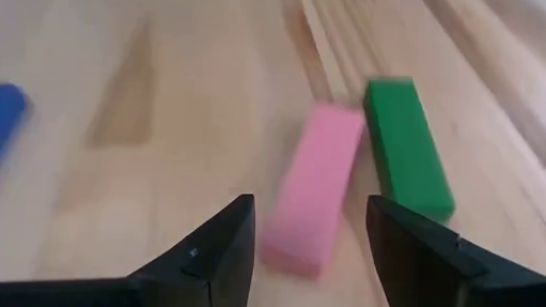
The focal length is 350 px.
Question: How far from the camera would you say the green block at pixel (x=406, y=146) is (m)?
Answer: 0.148 m.

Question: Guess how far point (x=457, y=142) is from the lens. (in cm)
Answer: 16.5 cm.

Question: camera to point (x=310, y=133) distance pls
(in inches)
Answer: 5.9 in.

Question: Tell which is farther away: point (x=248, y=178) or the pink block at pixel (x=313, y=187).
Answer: Point (x=248, y=178).

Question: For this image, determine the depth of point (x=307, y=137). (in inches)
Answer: 5.9 in.

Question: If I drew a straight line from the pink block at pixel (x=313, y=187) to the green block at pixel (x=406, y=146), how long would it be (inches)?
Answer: 1.8 in.

